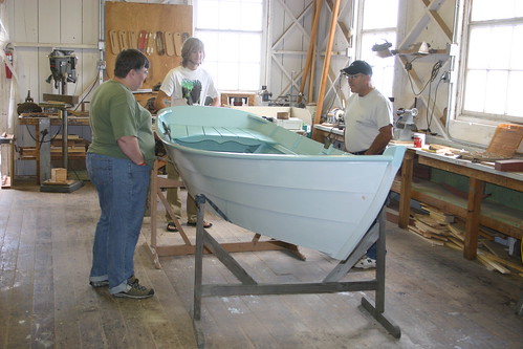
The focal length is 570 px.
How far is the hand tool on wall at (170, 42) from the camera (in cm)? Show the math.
Opposite edges: (167, 32), (170, 55)
Real size ~ 34.7 cm
Size in pixels = sqrt((170 - 167)**2 + (55 - 32)**2) = 23 px
Depth = focal length * real size / size in pixels = 570 * 34.7 / 23 = 860.0 cm
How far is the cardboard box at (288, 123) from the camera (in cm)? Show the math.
Opposite edges: (274, 121), (302, 125)
Real size ~ 37.4 cm
Size in pixels = sqrt((302 - 274)**2 + (125 - 121)**2) = 28 px
Depth = focal length * real size / size in pixels = 570 * 37.4 / 28 = 761.4 cm
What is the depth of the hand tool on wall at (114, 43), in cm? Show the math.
Opposite edges: (112, 30), (116, 54)
Real size ~ 35.1 cm
Size in pixels = sqrt((116 - 112)**2 + (54 - 30)**2) = 24 px
Depth = focal length * real size / size in pixels = 570 * 35.1 / 24 = 833.6 cm
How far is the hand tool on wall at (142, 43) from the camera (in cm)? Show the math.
Opposite edges: (144, 30), (140, 51)
Real size ~ 30.4 cm
Size in pixels = sqrt((144 - 140)**2 + (51 - 30)**2) = 21 px
Depth = focal length * real size / size in pixels = 570 * 30.4 / 21 = 825.1 cm
